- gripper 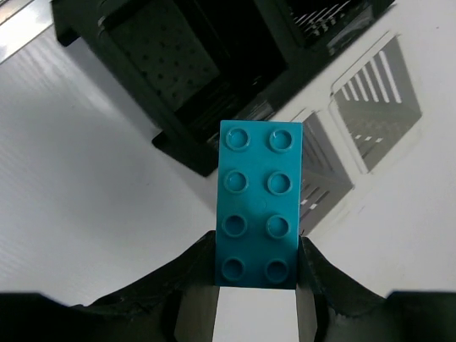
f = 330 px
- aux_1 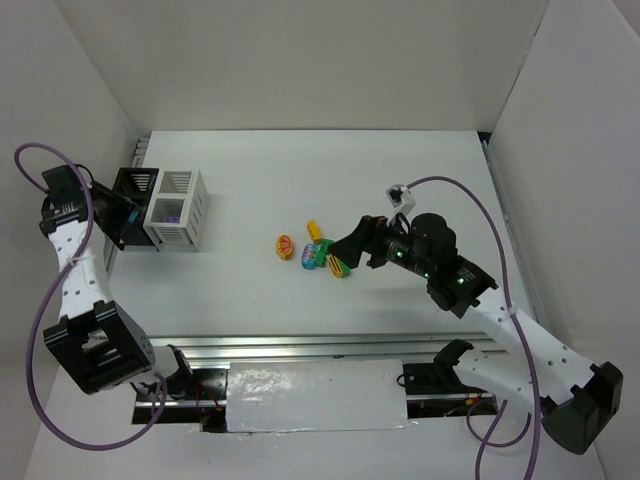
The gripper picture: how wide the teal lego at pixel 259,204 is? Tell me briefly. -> About 33 millimetres across.
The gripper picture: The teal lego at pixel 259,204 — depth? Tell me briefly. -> Roughly 132 millimetres from the viewpoint.
